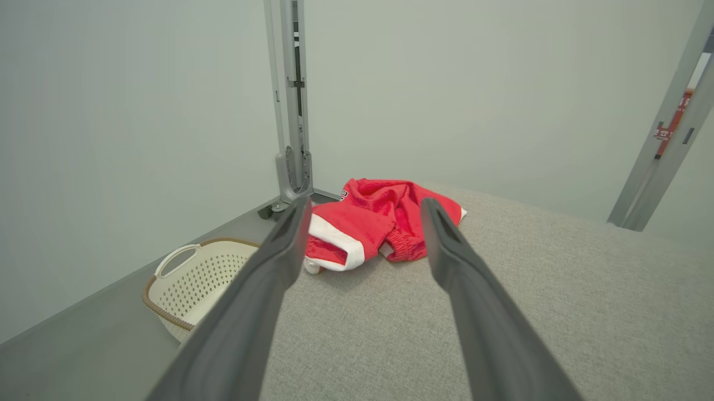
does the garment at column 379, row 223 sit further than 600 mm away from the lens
nope
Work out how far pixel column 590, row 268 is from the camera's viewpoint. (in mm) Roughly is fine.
321
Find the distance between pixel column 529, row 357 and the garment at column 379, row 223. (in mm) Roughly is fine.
289
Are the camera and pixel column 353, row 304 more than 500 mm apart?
nope
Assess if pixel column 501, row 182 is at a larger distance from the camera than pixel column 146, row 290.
yep
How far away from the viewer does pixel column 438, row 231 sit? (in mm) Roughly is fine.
87
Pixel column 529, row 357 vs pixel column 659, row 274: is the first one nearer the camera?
yep
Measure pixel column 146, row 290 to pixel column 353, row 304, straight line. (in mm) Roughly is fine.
501
